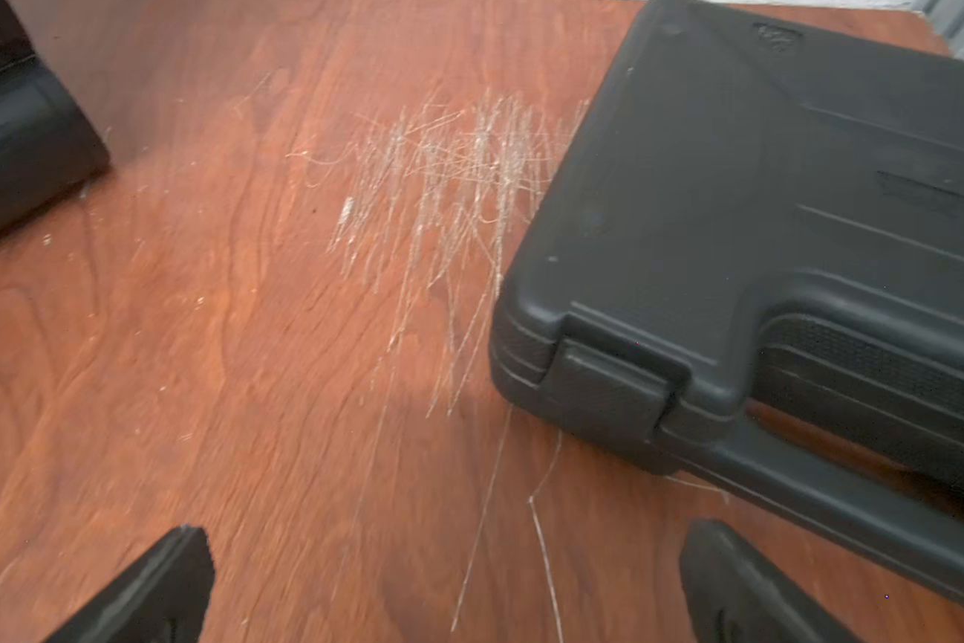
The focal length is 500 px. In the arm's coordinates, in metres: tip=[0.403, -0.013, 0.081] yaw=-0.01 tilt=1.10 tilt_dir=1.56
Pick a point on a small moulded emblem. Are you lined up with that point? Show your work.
Small moulded emblem: at (777, 36)
Going straight down, the gripper lands at: (457, 599)
Offset right in the picture: about 0.131 m
Offset up in the picture: about 0.179 m
Picture right, in the arm's axes = (cos(yaw), sin(yaw)) = (cos(-0.01), sin(-0.01)) = (1.000, -0.010)
Picture up, in the arm's axes = (-sin(yaw), cos(yaw)) = (0.010, 1.000)
Move = offset right * picture right + offset up * picture up = 0.131 * (1.000, -0.010) + 0.179 * (0.010, 1.000) = (0.133, 0.178) m
Target = tip + move = (0.403, -0.013) + (0.133, 0.178) = (0.536, 0.165) m
Distance to move = sqrt(0.133^2 + 0.178^2) = 0.222 m
Lined up (within 0.02 m)? 0.222 >= 0.02, so no
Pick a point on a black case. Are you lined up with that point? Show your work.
Black case: at (841, 203)
Going straight down, the gripper lands at: (457, 599)
Offset right in the picture: about 0.119 m
Offset up in the picture: about 0.093 m
Picture right, in the arm's axes = (cos(yaw), sin(yaw)) = (cos(-0.01), sin(-0.01)) = (1.000, -0.010)
Picture up, in the arm's axes = (-sin(yaw), cos(yaw)) = (0.010, 1.000)
Move = offset right * picture right + offset up * picture up = 0.119 * (1.000, -0.010) + 0.093 * (0.010, 1.000) = (0.120, 0.092) m
Target = tip + move = (0.403, -0.013) + (0.120, 0.092) = (0.523, 0.079) m
Distance to move = sqrt(0.120^2 + 0.092^2) = 0.151 m
Lined up (within 0.02 m)? 0.151 >= 0.02, so no
